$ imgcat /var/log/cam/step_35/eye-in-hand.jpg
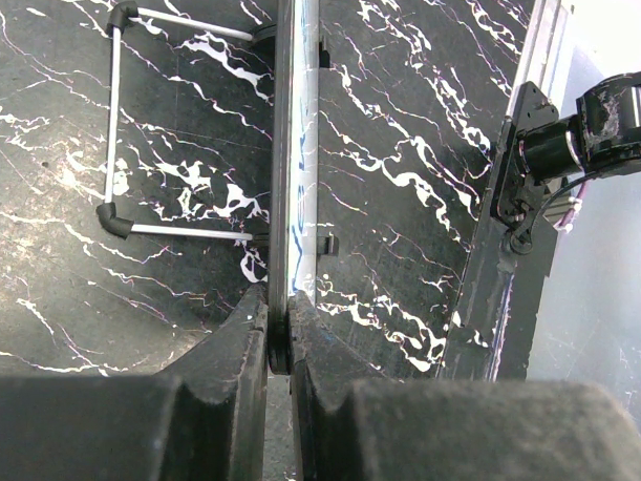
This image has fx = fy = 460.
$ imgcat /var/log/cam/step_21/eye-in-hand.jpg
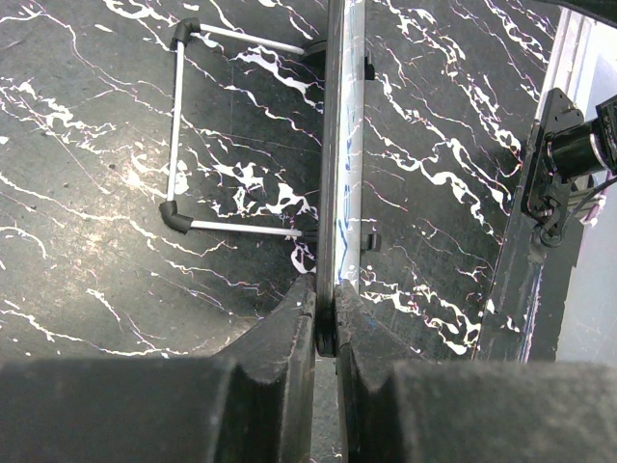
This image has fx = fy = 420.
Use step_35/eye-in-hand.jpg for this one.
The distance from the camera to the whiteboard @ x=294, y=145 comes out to 0.13 m.
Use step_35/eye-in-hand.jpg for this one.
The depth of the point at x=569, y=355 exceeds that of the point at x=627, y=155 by 0.10 m.
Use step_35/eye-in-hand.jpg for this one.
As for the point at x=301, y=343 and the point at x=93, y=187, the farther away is the point at x=93, y=187.
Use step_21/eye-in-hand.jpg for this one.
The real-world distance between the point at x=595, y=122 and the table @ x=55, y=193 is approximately 0.52 m.
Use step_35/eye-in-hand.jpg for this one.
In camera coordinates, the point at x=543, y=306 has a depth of 0.53 m.
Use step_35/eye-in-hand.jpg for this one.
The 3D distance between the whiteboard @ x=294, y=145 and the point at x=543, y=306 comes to 0.48 m.
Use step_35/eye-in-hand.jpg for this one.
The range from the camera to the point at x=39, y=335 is 0.24 m.
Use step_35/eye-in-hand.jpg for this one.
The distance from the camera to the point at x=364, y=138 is 0.41 m.
